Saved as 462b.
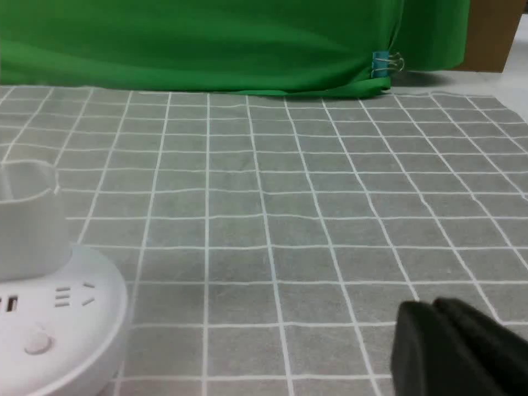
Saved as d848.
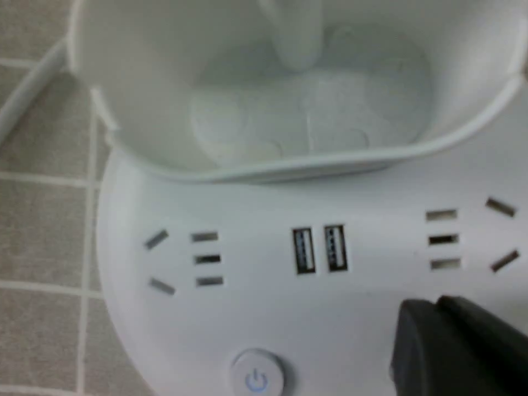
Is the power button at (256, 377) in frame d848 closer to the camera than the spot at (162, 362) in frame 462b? yes
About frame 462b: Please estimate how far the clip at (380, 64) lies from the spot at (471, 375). 608 millimeters
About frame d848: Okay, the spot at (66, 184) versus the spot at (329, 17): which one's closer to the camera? the spot at (329, 17)
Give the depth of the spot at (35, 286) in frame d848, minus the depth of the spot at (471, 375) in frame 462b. 95 millimeters
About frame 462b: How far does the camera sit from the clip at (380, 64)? 645 millimeters
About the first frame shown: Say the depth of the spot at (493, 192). 479 millimeters
